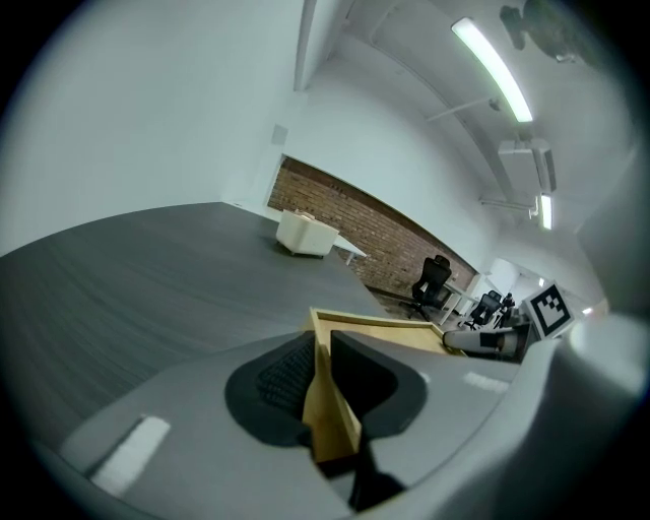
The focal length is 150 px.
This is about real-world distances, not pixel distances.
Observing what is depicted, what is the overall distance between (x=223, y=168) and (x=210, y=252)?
2.453 feet

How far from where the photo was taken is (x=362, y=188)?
1849 millimetres

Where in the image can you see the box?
(330, 417)

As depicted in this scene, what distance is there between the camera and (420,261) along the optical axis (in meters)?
2.585

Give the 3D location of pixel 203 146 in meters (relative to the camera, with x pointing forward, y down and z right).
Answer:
(0.469, -0.477, -0.498)

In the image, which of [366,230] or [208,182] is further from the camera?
[366,230]

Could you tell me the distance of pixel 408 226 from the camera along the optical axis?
2.292 metres

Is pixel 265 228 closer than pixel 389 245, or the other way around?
pixel 265 228

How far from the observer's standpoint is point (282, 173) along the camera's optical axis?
1.724 meters

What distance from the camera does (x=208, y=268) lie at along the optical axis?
24.7 cm

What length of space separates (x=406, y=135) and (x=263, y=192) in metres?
2.091

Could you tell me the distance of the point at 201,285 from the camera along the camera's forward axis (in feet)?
0.661

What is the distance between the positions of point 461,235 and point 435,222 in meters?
0.937

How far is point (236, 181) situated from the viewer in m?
0.995

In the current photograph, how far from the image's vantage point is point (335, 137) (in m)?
1.558

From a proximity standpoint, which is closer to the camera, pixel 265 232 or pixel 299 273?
pixel 299 273

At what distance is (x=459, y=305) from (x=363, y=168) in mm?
4494

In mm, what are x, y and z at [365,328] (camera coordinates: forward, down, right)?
(147, 72, 45)
